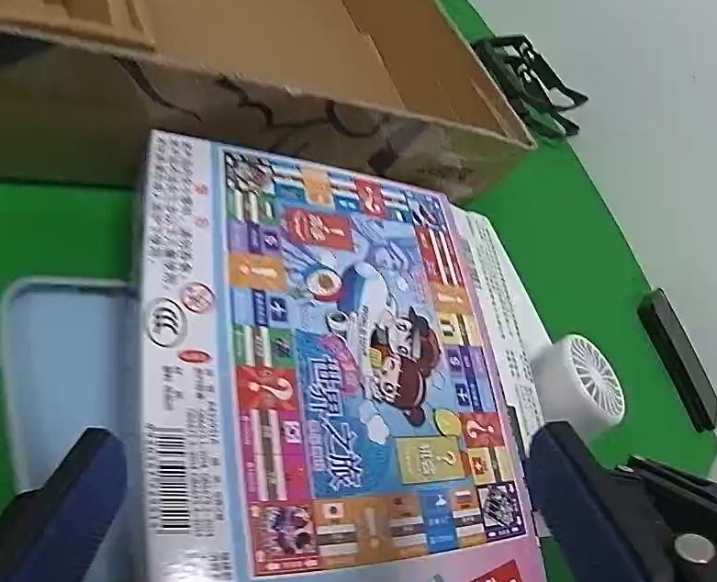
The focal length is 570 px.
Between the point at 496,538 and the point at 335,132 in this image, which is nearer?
the point at 496,538

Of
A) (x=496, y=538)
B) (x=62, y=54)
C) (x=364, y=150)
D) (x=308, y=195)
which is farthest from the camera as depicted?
(x=364, y=150)

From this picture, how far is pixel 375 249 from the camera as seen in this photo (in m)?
0.218

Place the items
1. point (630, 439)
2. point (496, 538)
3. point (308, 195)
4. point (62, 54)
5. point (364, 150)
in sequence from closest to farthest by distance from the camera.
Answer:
point (62, 54), point (496, 538), point (308, 195), point (364, 150), point (630, 439)

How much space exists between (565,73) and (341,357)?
0.708m

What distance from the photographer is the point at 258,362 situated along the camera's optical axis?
0.170 metres

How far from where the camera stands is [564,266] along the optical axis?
49.6 cm

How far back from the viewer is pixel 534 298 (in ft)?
1.394

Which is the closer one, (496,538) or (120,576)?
(120,576)

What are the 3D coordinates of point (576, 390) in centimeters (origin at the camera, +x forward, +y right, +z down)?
(27.2, 11.3, 5.2)

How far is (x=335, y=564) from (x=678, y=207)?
67.0 centimetres

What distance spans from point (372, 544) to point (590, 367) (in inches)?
7.16

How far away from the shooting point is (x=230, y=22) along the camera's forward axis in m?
0.325

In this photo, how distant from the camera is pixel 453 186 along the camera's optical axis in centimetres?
33.9

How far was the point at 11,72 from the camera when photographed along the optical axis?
139 millimetres

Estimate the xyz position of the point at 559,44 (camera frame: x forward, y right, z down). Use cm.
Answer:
(73.1, 30.0, -35.7)

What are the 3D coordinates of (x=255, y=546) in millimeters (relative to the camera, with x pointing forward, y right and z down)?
(140, -27, 70)

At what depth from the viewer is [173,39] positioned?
0.282 metres

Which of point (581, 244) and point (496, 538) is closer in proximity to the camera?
point (496, 538)

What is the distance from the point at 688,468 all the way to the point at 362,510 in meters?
0.493

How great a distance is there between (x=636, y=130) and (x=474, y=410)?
62.3 centimetres

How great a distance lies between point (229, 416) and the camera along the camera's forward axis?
156 millimetres

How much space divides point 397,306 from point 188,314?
8.0 centimetres
